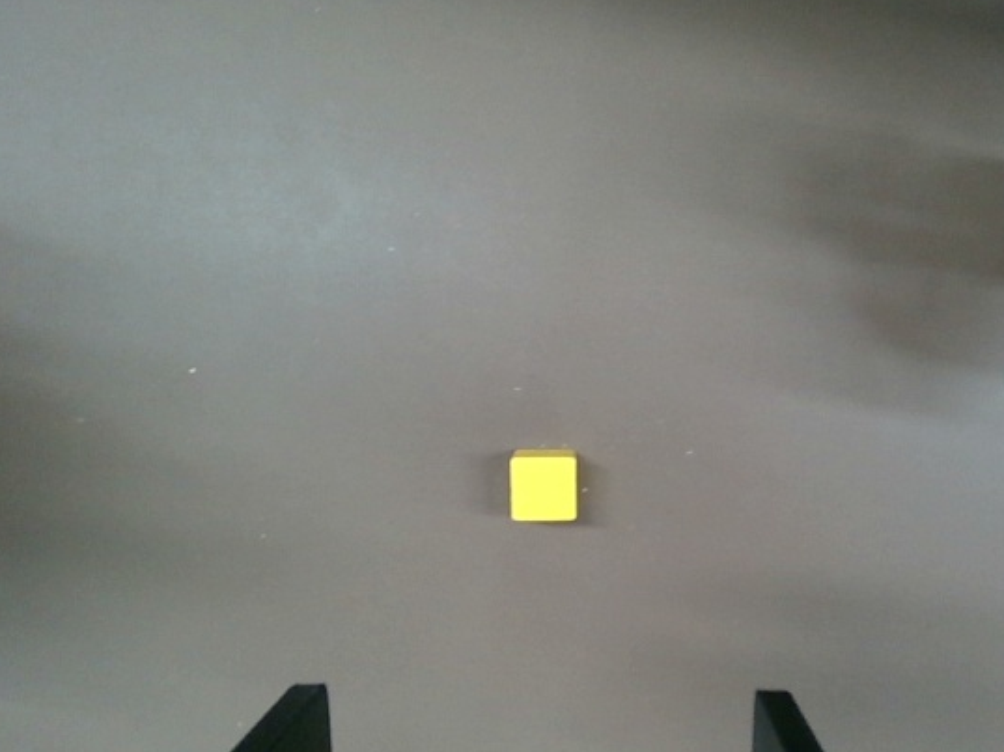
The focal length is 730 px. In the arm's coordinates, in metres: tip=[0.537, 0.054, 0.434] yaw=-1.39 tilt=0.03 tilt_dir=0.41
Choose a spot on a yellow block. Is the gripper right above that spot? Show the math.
Yellow block: pixel (543, 474)
Going straight down, the gripper lands at: (580, 477)
Error right in the picture ≈ -0.028 m
Error up in the picture ≈ 0.002 m
Picture right, in the arm's axes = (cos(yaw), sin(yaw)) = (cos(-1.39), sin(-1.39)) = (0.180, -0.984)
Picture up, in the arm's axes = (-sin(yaw), cos(yaw)) = (0.984, 0.180)
Move = error right × picture right + error up × picture up = -0.028 × (0.180, -0.984) + 0.002 × (0.984, 0.180) = (-0.003, 0.028) m
Goal = tip + move = (0.537, 0.054) + (-0.003, 0.028) = (0.534, 0.082) m
Length of the move = √((-0.003)² + 0.028²) = 0.028 m
Lined up (within 0.02 m)? 0.028 ≥ 0.02, so no
